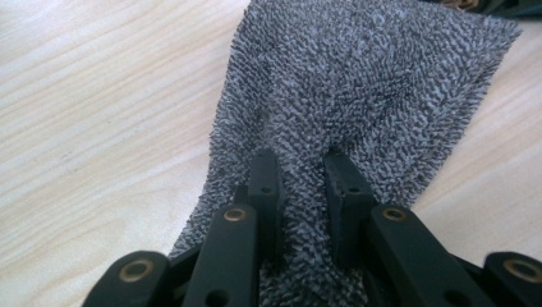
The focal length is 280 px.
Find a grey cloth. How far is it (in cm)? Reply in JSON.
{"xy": [358, 90], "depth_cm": 10.3}
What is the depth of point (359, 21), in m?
0.109
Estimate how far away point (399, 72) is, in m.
0.104
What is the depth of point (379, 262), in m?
0.066
